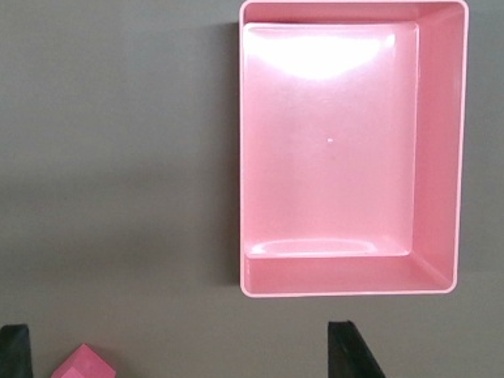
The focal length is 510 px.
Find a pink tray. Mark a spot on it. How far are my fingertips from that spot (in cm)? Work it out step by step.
Where the fingertips would meet: pixel (180, 330), depth ≈ 16.4 cm
Pink tray: pixel (354, 84), depth ≈ 63.3 cm
Ahead = object depth − fingertip depth = 63.3 − 16.4 = 46.9 cm
Right of the fingertips ≈ 18.8 cm
Down from the fingertips ≈ -13.7 cm
Straight-line distance = √(ahead² + right² + down²) = √(46.9² + 18.8² + (-13.7)²) = 52.4 cm
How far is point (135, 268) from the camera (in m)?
0.660
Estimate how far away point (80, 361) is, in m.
0.633
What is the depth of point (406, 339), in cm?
67.5
